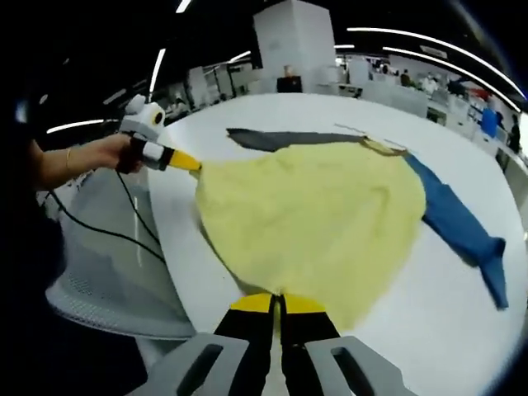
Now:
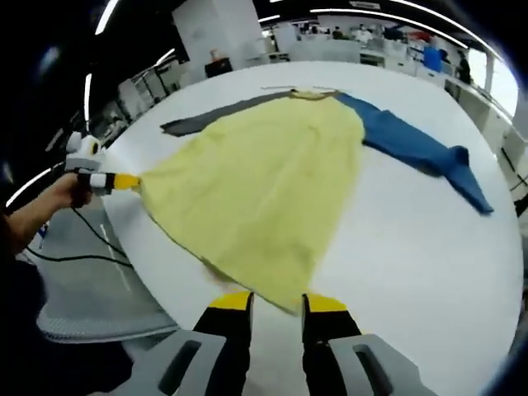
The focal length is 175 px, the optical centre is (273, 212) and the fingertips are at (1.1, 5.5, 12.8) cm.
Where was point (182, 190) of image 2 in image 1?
[241, 207]
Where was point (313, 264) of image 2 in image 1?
[356, 323]
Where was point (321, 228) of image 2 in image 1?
[370, 293]
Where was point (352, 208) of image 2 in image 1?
[399, 281]
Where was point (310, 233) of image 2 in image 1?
[360, 294]
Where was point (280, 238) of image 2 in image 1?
[333, 291]
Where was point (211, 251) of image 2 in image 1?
[262, 283]
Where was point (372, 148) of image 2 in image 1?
[426, 224]
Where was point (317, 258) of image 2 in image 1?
[360, 317]
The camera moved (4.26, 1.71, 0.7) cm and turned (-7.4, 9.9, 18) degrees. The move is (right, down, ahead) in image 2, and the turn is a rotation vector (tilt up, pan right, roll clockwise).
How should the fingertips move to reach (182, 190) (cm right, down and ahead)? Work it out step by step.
Same point in image 1: (241, 207)
Lens distortion: too large to triangulate
Depth by eye ≈ 23.9 cm
Right of the camera ≈ -13.9 cm
Down from the camera ≈ -3.4 cm
From the fingertips = (right, down, depth) − fingertips = (-13.9, -3.4, 23.9) − (1.1, 5.5, 12.8) = (-15.0, -8.9, 11.1) cm
Is that point where the fingertips would close? no
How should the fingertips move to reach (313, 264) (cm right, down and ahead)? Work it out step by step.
Same point in image 1: (356, 323)
Lens distortion: too large to triangulate
Depth by eye ≈ 14.2 cm
Right of the camera ≈ 3.4 cm
Down from the camera ≈ 4.4 cm
From the fingertips = (right, down, depth) − fingertips = (3.4, 4.4, 14.2) − (1.1, 5.5, 12.8) = (2.3, -1.1, 1.4) cm
Is that point where the fingertips would close? maybe
